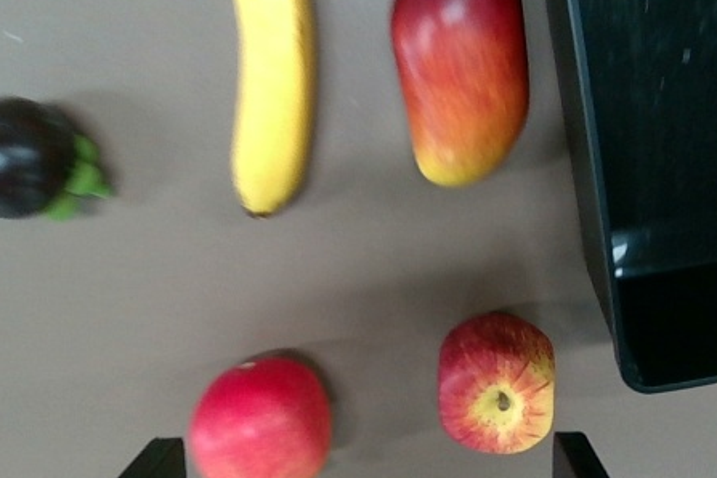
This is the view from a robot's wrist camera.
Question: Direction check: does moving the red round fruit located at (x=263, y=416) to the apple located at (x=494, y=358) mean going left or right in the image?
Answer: Right

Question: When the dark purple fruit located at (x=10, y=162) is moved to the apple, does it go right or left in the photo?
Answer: Right

